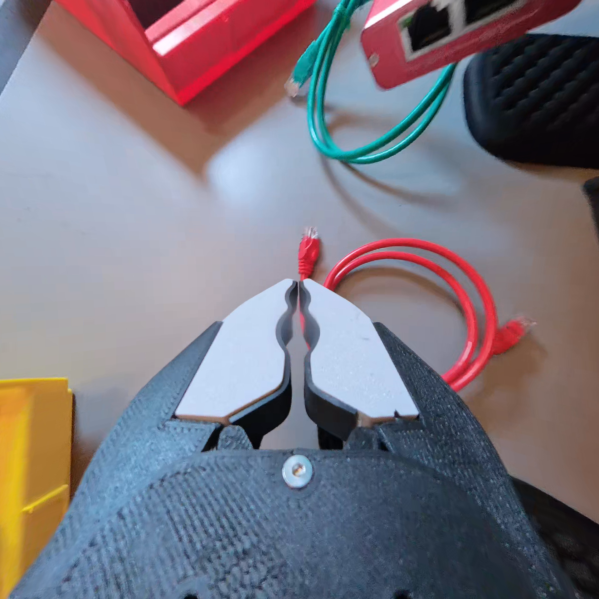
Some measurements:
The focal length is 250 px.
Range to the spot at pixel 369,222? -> It's roughly 212 millimeters from the lens.
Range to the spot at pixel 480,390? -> It's roughly 184 millimeters from the lens.
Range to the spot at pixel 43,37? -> It's roughly 251 millimeters from the lens.
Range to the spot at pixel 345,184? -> It's roughly 220 millimeters from the lens.
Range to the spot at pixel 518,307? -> It's roughly 197 millimeters from the lens.
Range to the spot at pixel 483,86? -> It's roughly 221 millimeters from the lens.
